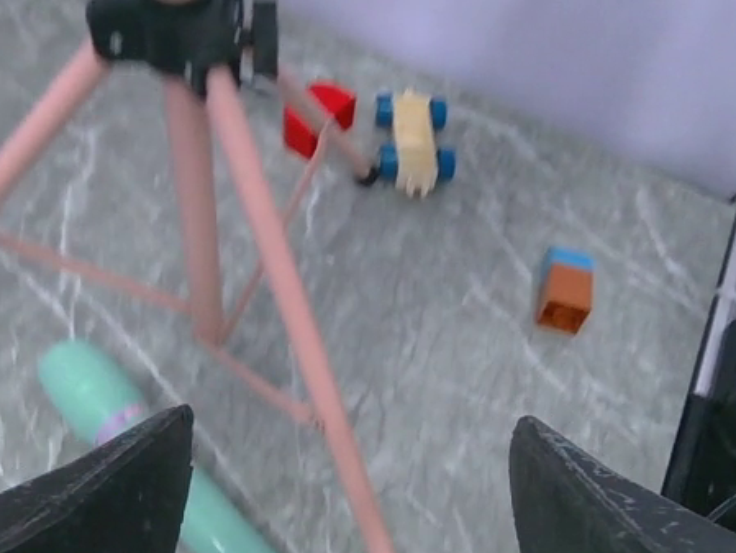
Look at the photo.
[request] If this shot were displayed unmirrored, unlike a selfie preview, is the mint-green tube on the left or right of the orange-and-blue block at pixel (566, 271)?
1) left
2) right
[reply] 1
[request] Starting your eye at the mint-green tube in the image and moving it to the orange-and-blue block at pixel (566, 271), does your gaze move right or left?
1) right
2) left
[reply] 1
